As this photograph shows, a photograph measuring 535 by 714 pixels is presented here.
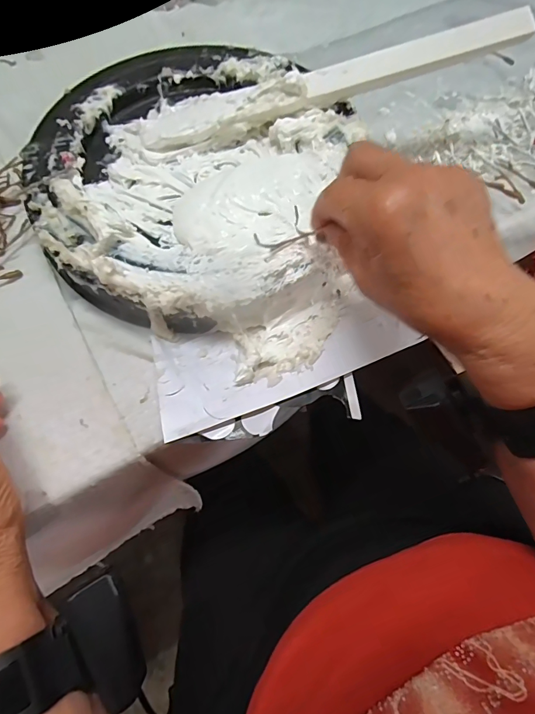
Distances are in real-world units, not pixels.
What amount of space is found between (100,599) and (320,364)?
204mm

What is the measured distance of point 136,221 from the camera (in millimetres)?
329

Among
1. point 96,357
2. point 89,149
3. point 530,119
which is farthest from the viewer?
point 530,119

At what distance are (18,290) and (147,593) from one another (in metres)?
0.777

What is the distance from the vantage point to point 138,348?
12.30 inches

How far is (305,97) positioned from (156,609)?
95.4 cm

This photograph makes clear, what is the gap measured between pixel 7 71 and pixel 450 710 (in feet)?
2.055

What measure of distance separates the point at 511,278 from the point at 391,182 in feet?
0.260

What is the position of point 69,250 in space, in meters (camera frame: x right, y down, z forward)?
(-0.144, -0.077, 0.301)

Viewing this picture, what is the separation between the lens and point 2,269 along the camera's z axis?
13.31 inches

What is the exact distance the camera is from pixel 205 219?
0.307 meters

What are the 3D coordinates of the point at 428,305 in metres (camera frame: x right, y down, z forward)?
(0.081, -0.025, 0.207)

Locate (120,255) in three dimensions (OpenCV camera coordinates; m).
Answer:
(-0.106, -0.073, 0.299)

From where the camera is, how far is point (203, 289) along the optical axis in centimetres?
29.2

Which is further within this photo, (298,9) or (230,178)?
(298,9)

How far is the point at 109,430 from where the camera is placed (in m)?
0.292

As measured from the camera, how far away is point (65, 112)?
0.354 meters

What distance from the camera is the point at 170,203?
0.335 metres

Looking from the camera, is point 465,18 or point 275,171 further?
point 465,18

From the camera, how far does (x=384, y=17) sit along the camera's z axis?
0.514m

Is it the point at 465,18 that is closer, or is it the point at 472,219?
the point at 472,219

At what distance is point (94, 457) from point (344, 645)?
0.197m

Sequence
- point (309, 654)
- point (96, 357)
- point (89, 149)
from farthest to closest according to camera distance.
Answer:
point (89, 149) > point (96, 357) > point (309, 654)
